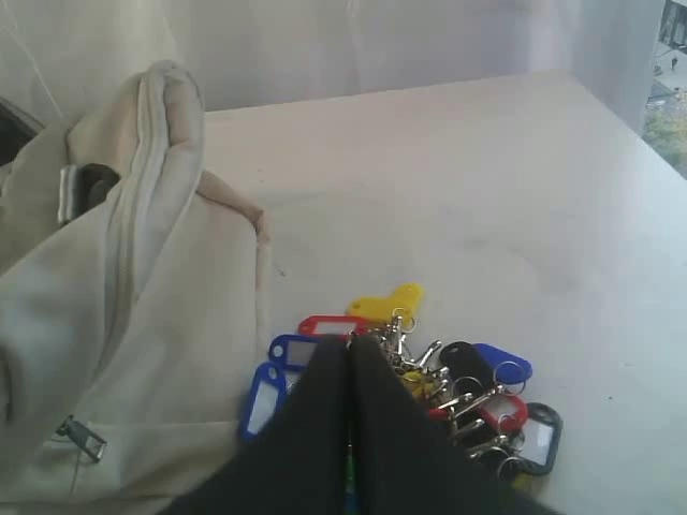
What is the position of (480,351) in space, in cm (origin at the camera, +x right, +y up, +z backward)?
(8.1, -6.8, -31.2)

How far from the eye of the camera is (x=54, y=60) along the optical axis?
758 millimetres

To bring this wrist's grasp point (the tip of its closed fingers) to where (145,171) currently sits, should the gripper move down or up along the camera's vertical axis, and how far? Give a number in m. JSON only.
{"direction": "up", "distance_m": 0.061}

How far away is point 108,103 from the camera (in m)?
0.28

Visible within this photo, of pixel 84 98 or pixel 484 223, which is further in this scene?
pixel 84 98

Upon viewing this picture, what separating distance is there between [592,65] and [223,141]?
1.766 feet

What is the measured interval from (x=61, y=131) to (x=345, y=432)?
0.843ft

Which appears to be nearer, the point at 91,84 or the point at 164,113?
the point at 164,113

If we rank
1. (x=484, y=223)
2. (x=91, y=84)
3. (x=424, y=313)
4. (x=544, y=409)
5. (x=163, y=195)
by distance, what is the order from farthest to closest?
(x=91, y=84), (x=484, y=223), (x=424, y=313), (x=544, y=409), (x=163, y=195)

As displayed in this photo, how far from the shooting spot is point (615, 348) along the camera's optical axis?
1.050 feet

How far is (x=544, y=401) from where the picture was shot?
0.972ft

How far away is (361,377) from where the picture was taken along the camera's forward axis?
0.10m

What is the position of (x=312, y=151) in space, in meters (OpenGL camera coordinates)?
(-0.032, 0.093, -0.585)

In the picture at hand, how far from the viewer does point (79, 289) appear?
0.604 ft

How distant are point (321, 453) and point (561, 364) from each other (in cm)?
28.0

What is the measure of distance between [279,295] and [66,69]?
58.2 cm

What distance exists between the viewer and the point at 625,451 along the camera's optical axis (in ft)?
0.88

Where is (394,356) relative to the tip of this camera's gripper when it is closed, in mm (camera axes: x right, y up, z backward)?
(29, -38, -192)

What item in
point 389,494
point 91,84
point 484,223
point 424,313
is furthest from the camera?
point 91,84

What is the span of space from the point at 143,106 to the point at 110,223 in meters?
0.09

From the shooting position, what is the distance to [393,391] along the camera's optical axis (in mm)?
91

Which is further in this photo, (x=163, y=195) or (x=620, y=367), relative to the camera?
(x=620, y=367)

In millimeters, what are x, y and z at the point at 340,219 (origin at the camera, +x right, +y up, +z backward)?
(-1, 14, -469)

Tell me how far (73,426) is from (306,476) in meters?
0.23

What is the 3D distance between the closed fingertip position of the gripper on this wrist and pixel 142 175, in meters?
0.15

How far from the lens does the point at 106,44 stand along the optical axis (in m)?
0.74

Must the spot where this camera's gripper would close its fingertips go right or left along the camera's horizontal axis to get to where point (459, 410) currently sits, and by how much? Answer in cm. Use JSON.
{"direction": "right", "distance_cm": 6.1}
